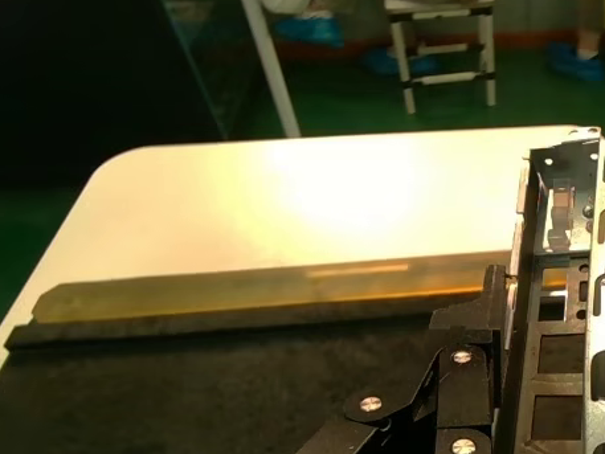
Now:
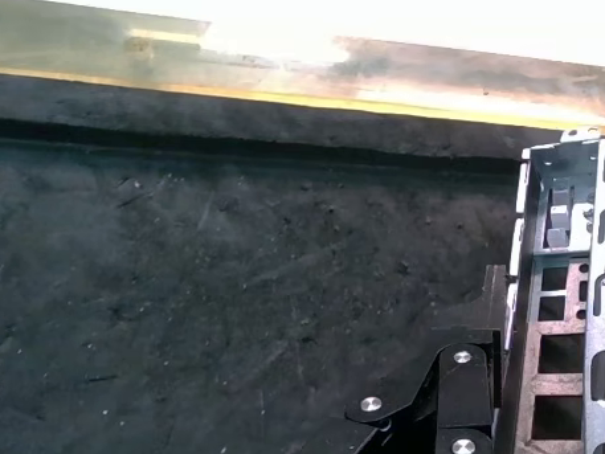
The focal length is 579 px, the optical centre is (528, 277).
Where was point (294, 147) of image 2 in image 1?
[389, 318]
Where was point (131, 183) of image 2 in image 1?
[324, 346]
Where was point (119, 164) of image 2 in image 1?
[317, 339]
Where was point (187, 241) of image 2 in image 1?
[352, 368]
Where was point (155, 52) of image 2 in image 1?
[320, 283]
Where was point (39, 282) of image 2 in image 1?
[299, 393]
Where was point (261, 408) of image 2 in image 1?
hidden
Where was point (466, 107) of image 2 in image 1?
[466, 283]
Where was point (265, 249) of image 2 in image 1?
[384, 367]
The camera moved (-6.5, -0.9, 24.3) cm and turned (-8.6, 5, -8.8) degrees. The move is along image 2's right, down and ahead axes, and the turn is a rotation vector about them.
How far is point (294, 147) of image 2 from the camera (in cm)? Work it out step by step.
In image 1: (389, 318)
Lens distortion: small
Corrected for the turn = (389, 318) rotated by (8.6, -5, 8.8) degrees = (336, 205)
Parallax in y = 205 − 147 = 58 px
Pixels from centre = 205 − 277 = -72 px
Depth = (focal length × move down − pixels from centre × move ahead) / parallax = (579 × (-0.9) − (-72) × 24.3) / 58 = (-521.1 − (-1749.6)) / 58 = 1228.5 / 58 = 21.2 cm
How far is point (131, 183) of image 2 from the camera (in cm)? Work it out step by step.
In image 1: (324, 346)
Lens distortion: small
Corrected for the turn = (324, 346) rotated by (8.6, -5, 8.8) degrees = (264, 223)
Parallax in x = 264 − 131 = 133 px
Pixels from centre = 264 − 528 = -264 px
Depth = (focal length × move right − pixels from centre × move ahead) / parallax = (579 × (-6.5) − (-264) × 24.3) / 133 = (-3763.5 − (-6415.2)) / 133 = 2651.7 / 133 = 19.9 cm
